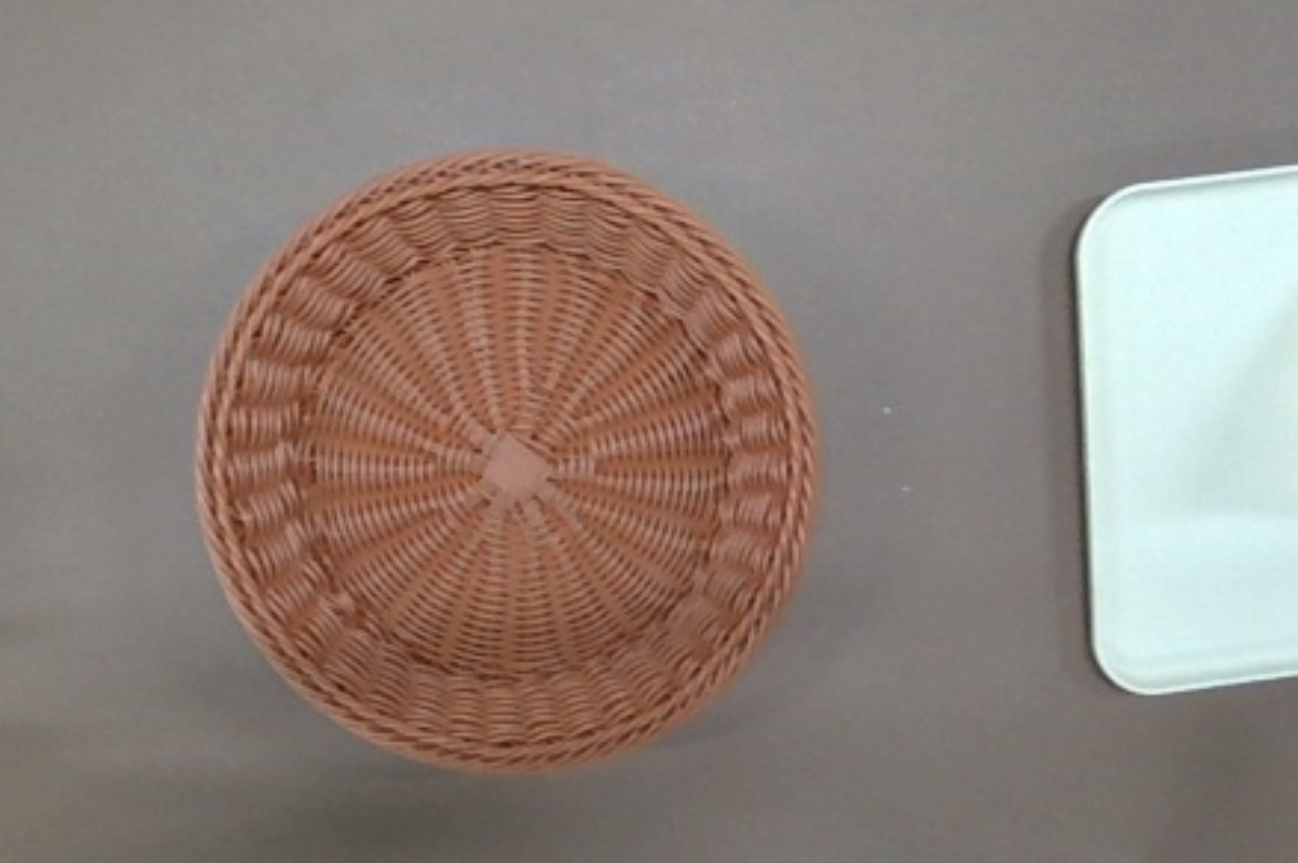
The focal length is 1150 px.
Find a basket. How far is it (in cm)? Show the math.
Pixel: (510, 427)
Edge pixels: (507, 152), (507, 769)
Size in the image = 769 − 152 = 617 px
Real size ≈ 29.2 cm
Depth = focal length × real size ÷ size in the image = 1150 × 29.2 ÷ 617 = 54.4 cm
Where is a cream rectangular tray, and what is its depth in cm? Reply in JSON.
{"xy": [1240, 574], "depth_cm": 60.8}
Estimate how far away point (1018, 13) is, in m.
0.563
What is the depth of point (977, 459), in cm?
59.9
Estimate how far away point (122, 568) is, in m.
0.600
